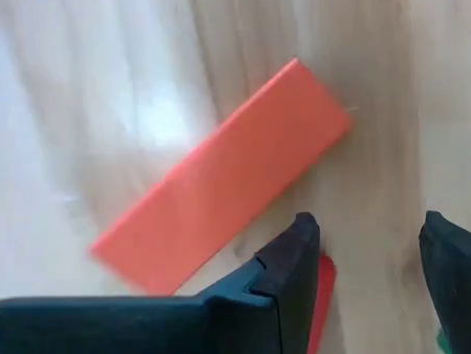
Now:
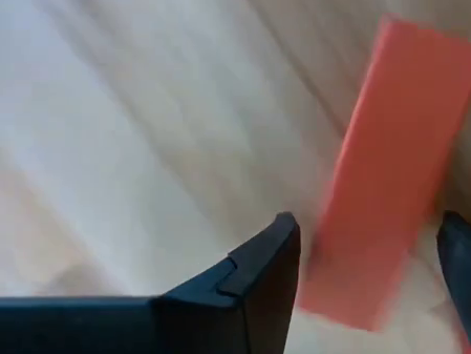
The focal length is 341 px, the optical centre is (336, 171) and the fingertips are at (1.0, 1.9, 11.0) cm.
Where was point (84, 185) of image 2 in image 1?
out of view
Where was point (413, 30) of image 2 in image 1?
[309, 74]
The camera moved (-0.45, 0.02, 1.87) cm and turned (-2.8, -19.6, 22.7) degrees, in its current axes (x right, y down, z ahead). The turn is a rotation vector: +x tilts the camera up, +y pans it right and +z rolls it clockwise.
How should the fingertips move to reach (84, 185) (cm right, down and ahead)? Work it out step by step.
In image 1: out of view, so can't triangulate
Depth by eye ≈ 11.5 cm
Right of the camera = (x - centre x) · depth / focal length = (84 - 336) · 11.5 / 341 = -8.5 cm
Down from the camera = (y - centre y) · depth / focal length = (185 - 171) · 11.5 / 341 = 0.5 cm
Offset = (right, down, depth) - fingertips = (-8.5, 0.5, 11.5) - (1.0, 1.9, 11.0) = (-9.5, -1.4, 0.5) cm
Between the fingers? no
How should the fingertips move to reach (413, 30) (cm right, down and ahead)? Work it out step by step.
In image 1: (309, 74)
Lens distortion: small
With the camera's turn undone = (309, 74) rotated by (2.8, 19.6, -22.7) degrees = (385, 50)
Shift in x = 385 - 413 = -28 px
Pixels from centre = 385 - 336 = 49 px
Depth = (focal length · move right - pixels from centre · move ahead) / shift = (341 · (-0.45) - 49 · 1.87) / (-28) = (-153.45 - 91.63) / (-28) = -245.08 / (-28) = 8.8 cm
Right of the camera = (x - centre x) · depth / focal length = (413 - 336) · 8.8 / 341 = 2.0 cm
Down from the camera = (y - centre y) · depth / focal length = (30 - 171) · 8.8 / 341 = -3.6 cm
Offset = (right, down, depth) - fingertips = (2.0, -3.6, 8.8) - (1.0, 1.9, 11.0) = (1.0, -5.5, -2.2) cm
Between the fingers? no
